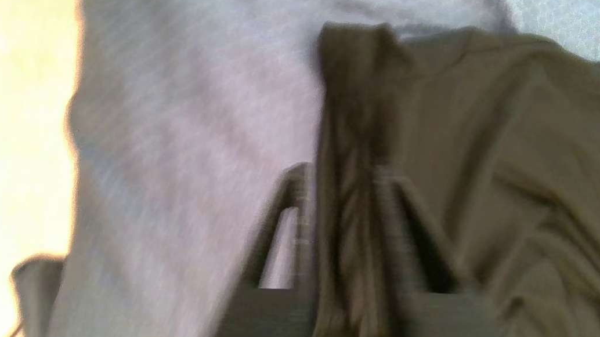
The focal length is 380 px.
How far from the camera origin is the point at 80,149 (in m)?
0.22

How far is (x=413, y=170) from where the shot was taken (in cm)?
20.7

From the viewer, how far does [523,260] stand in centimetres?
23.5

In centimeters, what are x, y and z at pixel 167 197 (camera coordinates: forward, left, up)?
(19.8, 6.9, -1.5)

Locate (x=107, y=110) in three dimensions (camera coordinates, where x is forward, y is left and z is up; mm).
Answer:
(209, 105, 31)

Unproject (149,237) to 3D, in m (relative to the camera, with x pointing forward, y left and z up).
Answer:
(0.199, 0.080, -0.037)

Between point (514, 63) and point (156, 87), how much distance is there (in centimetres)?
20.3

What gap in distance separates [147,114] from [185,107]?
0.071ft

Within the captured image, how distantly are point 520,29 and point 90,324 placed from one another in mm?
321

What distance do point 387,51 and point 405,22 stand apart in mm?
24

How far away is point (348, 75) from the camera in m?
0.20

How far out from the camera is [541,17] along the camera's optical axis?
26.1 cm

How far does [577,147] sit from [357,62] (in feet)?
0.51

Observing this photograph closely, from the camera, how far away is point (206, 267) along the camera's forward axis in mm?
199

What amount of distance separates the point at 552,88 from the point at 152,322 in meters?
0.28

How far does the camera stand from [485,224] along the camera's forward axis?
225 mm

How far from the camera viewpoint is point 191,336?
20.4cm

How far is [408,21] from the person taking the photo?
218 millimetres
